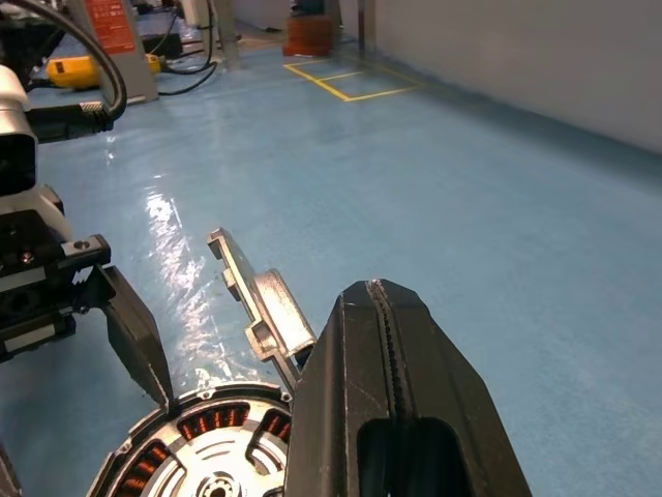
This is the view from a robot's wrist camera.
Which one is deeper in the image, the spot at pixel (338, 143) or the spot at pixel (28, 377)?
the spot at pixel (338, 143)
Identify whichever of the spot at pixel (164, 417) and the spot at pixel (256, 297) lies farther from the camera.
the spot at pixel (164, 417)
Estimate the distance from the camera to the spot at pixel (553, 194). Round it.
15 inches
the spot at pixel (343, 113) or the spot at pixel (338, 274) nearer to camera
the spot at pixel (338, 274)
